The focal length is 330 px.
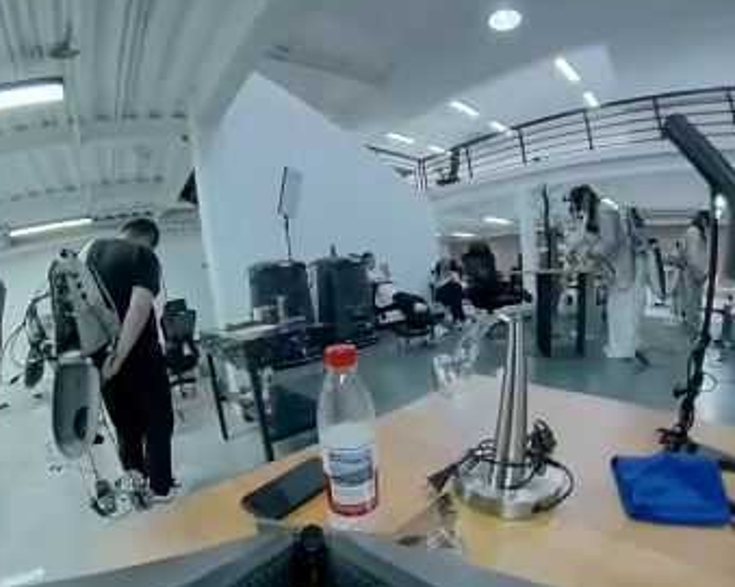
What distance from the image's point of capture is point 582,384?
2048mm

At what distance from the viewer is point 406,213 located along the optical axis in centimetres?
469.6

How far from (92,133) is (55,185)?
157.7 cm

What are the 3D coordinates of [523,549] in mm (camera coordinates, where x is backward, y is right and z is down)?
(-281, 189, 271)

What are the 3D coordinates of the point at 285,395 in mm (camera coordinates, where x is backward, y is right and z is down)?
(-2118, -565, 689)

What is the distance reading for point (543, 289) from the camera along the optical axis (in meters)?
2.967

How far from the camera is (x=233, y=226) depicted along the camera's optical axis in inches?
118.66

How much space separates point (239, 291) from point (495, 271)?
2.804 meters

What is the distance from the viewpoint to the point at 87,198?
3.362m

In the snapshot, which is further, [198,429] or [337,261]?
[337,261]

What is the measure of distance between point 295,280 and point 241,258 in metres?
0.572

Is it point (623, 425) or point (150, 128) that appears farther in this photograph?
point (150, 128)

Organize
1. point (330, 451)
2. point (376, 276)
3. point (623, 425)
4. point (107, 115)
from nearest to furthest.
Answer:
1. point (330, 451)
2. point (623, 425)
3. point (107, 115)
4. point (376, 276)

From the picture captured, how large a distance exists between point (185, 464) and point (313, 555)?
2449 mm

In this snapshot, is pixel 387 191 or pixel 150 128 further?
pixel 387 191

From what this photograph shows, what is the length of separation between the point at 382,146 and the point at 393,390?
4466mm

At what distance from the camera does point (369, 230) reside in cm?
419.6

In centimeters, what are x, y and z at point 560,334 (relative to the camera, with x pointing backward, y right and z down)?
(-342.5, 213.4, 36.2)

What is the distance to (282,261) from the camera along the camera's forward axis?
3.208 metres

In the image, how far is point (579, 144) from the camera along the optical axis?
4636 mm

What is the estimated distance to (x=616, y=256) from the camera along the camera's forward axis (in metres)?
2.450

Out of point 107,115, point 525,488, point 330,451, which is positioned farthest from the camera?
point 107,115

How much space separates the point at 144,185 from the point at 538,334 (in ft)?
16.404
